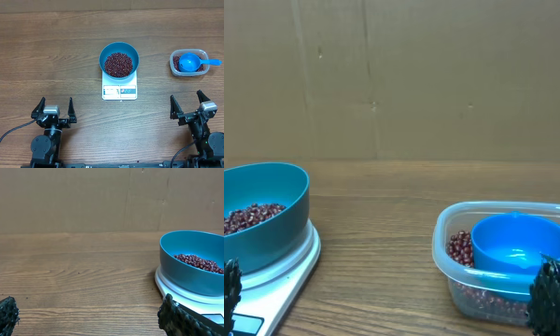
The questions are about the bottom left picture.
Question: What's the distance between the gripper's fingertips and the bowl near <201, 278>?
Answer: 226 mm

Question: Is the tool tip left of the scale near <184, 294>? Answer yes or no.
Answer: yes

